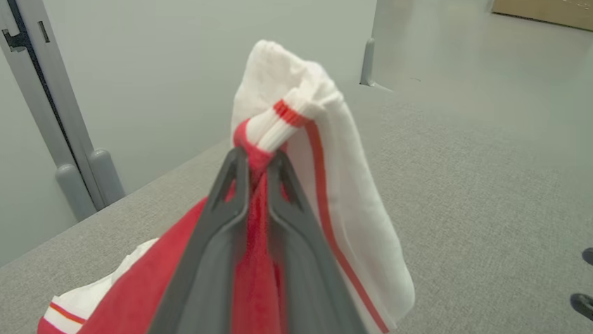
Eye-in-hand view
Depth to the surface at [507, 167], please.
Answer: Roughly 488 mm.
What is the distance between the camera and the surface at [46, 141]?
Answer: Roughly 560 mm.
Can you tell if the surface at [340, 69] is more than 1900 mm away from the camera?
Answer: No.
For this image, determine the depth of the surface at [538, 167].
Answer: Roughly 494 mm.
